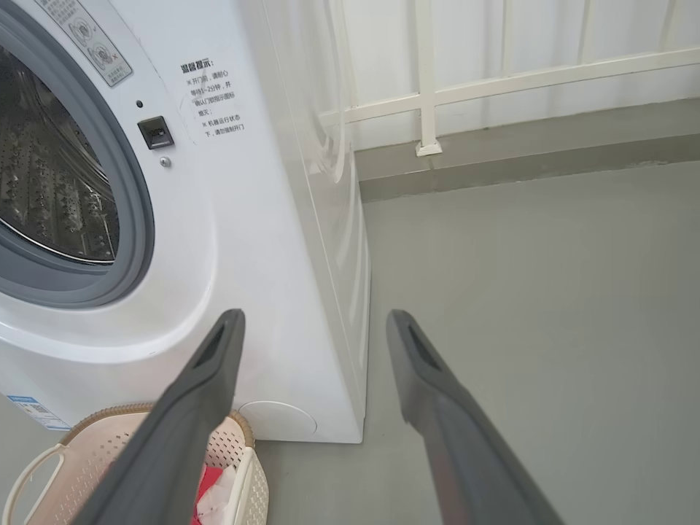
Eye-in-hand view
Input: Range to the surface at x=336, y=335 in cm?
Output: approximately 39.8 cm
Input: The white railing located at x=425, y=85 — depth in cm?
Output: approximately 118.4 cm
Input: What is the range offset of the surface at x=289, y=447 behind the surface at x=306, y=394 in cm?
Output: approximately 10.1 cm
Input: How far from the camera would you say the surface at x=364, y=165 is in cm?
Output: approximately 127.4 cm
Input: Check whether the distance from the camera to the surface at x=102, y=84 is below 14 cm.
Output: no
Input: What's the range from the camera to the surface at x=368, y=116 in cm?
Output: approximately 124.9 cm
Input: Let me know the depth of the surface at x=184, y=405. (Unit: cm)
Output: approximately 7.0 cm
